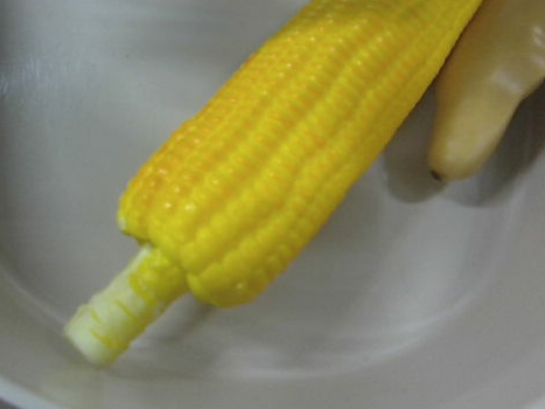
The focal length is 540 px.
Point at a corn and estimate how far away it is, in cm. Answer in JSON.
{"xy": [242, 186], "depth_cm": 13.7}
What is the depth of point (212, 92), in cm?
20.1
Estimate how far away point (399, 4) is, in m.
0.161
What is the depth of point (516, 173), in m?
0.192
